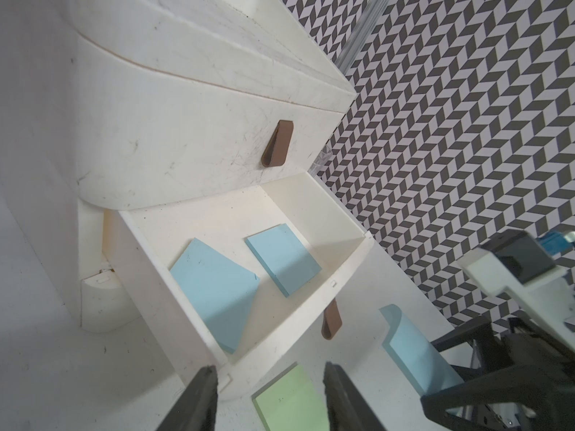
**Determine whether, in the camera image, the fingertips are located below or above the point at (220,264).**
below

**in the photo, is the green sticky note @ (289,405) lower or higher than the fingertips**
lower

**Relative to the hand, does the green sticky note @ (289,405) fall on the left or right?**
right

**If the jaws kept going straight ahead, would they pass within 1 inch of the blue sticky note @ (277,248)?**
no

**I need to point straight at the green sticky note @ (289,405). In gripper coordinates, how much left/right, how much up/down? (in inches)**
right by 1.5, down by 8.0

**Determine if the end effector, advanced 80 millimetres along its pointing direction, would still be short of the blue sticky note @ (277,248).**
yes

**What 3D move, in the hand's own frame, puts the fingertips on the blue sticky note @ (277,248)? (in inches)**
right by 1.0, down by 2.4, forward by 7.2

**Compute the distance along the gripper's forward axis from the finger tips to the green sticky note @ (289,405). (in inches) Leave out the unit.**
3.9

